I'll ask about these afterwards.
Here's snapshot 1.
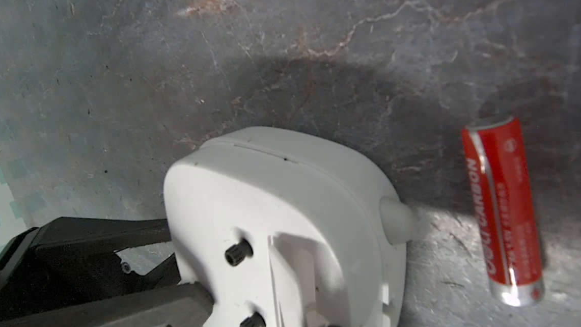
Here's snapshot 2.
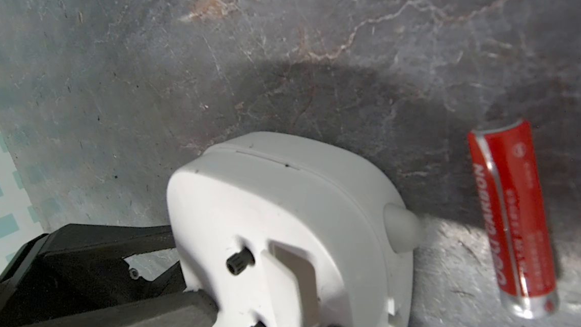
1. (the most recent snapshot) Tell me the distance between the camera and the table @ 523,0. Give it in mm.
77
